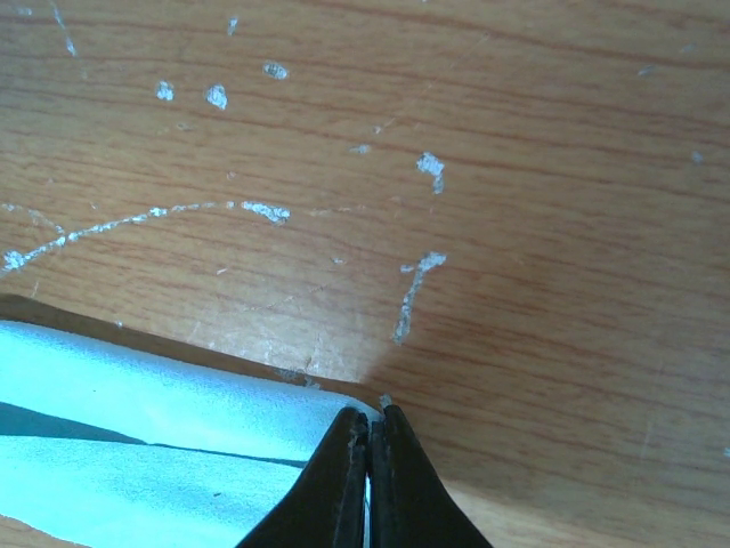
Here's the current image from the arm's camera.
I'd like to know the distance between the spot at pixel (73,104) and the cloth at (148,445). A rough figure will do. 8 cm
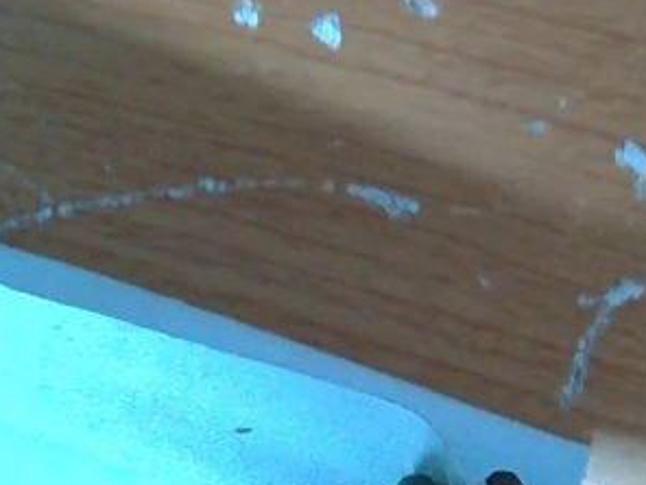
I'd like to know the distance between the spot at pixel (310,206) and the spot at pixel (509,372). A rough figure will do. 4 cm
